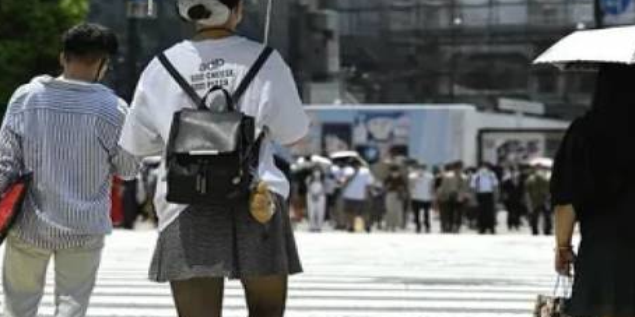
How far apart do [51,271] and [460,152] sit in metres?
25.2

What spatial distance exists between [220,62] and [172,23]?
135 feet

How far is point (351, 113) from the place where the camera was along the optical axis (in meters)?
38.9

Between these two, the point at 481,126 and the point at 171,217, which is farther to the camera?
the point at 481,126

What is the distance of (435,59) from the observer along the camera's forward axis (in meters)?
69.5

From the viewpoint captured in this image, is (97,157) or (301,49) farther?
(301,49)

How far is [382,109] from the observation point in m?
38.7

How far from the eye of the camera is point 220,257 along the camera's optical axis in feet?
16.8

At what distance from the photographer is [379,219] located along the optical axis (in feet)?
107

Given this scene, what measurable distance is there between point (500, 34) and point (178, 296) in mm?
64335

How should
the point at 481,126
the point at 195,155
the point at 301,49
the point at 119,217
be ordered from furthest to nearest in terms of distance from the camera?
the point at 301,49 → the point at 481,126 → the point at 119,217 → the point at 195,155

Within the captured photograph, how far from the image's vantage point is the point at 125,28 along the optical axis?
45507 mm

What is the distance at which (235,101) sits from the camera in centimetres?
516

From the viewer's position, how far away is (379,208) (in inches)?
1272

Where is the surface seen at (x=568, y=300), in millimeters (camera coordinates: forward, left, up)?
(5908, -897, -510)

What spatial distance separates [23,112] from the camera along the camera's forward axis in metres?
6.51

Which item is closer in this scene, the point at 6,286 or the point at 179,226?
the point at 179,226

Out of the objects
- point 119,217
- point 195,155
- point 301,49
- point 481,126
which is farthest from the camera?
point 301,49

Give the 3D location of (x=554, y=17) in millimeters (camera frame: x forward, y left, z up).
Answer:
(68190, -9786, 5833)

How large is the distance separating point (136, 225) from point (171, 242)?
27130 millimetres

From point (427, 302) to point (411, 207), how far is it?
2031 cm

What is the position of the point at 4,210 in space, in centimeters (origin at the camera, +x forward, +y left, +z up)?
(639, 119, -20)

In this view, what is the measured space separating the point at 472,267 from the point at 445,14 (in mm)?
53414
